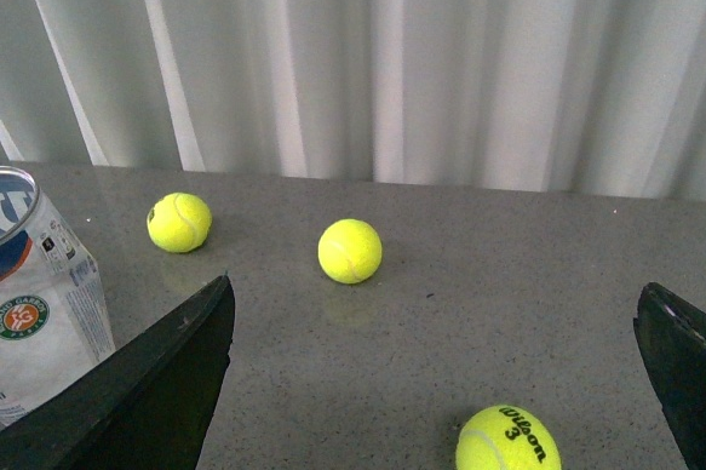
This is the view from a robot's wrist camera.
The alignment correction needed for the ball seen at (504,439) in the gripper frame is 66 mm right and 222 mm down.
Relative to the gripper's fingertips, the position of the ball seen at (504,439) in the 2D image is lower.
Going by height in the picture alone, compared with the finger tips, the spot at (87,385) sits lower.
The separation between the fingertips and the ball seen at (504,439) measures 255 mm.
